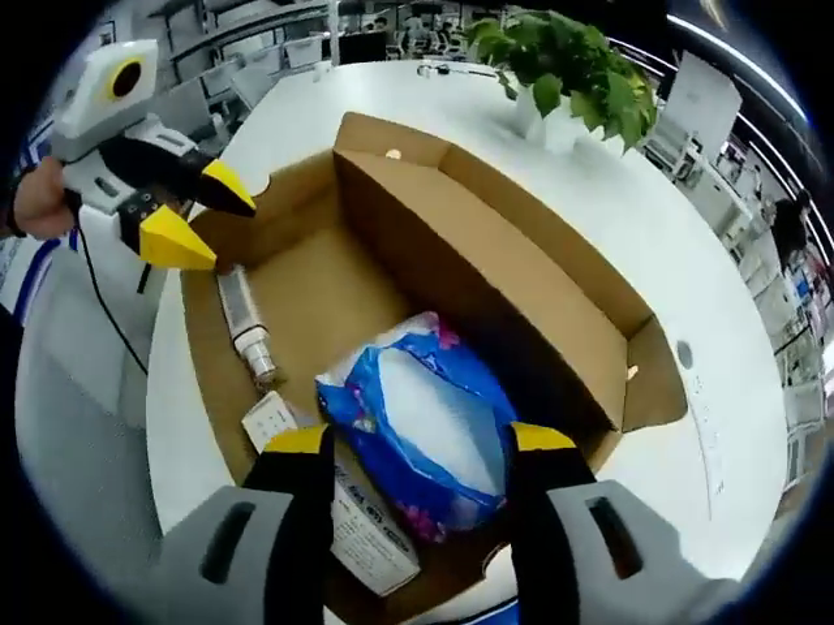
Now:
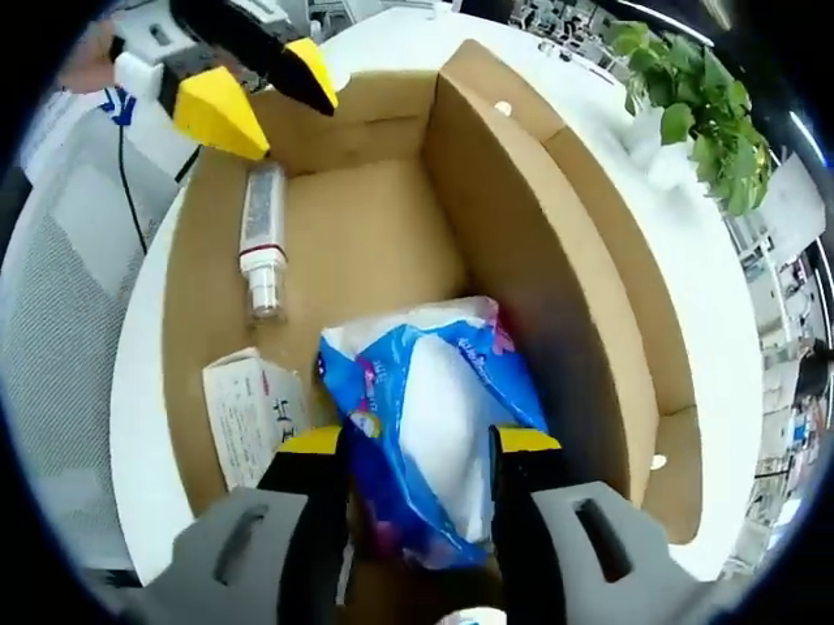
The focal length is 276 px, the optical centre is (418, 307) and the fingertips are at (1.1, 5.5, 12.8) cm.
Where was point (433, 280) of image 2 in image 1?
[384, 310]
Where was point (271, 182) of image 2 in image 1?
[237, 278]
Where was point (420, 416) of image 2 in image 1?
[402, 407]
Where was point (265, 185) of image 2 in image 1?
[233, 282]
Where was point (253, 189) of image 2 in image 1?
[225, 288]
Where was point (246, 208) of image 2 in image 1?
[225, 304]
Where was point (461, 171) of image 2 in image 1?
[376, 222]
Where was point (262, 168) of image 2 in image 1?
[226, 270]
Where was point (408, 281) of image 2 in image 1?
[364, 317]
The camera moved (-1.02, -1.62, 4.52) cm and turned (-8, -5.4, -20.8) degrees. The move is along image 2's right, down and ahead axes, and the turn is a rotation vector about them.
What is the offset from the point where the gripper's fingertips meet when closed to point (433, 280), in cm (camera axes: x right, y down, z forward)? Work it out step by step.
Same point in image 1: (384, 310)
Lens distortion: small
Corrected for the turn = (384, 310) rotated by (8, 5.4, 20.8) degrees = (418, 265)
Parallax in x = 418 - 433 = -15 px
Pixels from centre = 418 - 418 = 0 px
Depth = (focal length * move right - pixels from centre * move ahead) / parallax = (276 * (-1.02) - 0 * 4.52) / (-15) = (-281.52 - 0) / (-15) = -281.52 / (-15) = 18.8 cm
Right of the camera = (x - centre x) * depth / focal length = (433 - 418) * 18.8 / 276 = 1.0 cm
Down from the camera = (y - centre y) * depth / focal length = (280 - 307) * 18.8 / 276 = -1.8 cm
Offset = (right, down, depth) - fingertips = (1.0, -1.8, 18.8) - (1.1, 5.5, 12.8) = (-0.1, -7.3, 6.0) cm
Between the fingers? no
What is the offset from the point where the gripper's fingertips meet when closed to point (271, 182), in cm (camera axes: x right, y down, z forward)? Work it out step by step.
Same point in image 1: (237, 278)
Lens distortion: too large to triangulate
Depth: about 15.9 cm
Right of the camera: about -10.3 cm
Down from the camera: about -8.8 cm
Offset = (right, down, depth) - fingertips = (-10.3, -8.8, 15.9) - (1.1, 5.5, 12.8) = (-11.4, -14.3, 3.1) cm
Between the fingers? no
